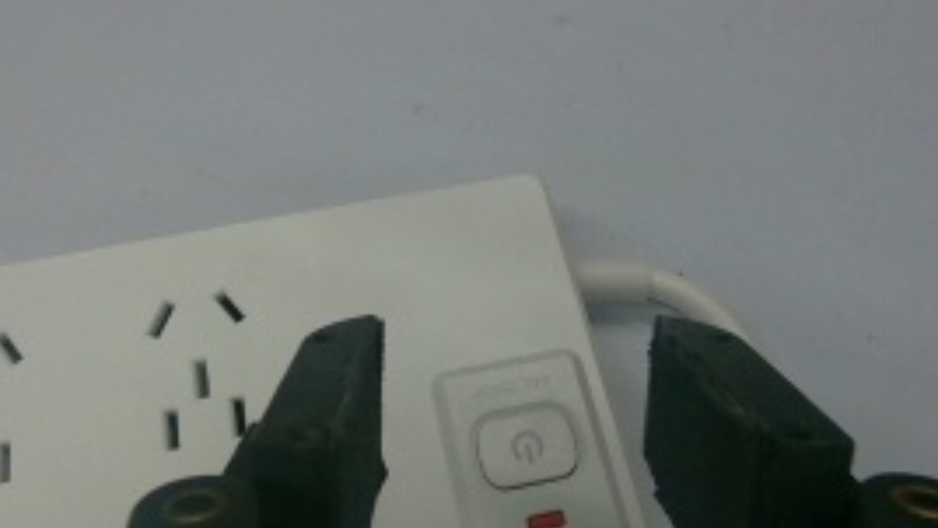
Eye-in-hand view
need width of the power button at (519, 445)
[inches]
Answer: Approximately 0.7 inches
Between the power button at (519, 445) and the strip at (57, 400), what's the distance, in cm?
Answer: Approximately 8.9 centimeters
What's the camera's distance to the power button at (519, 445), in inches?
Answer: Approximately 5.5 inches
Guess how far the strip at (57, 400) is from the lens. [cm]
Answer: Approximately 14.7 centimeters
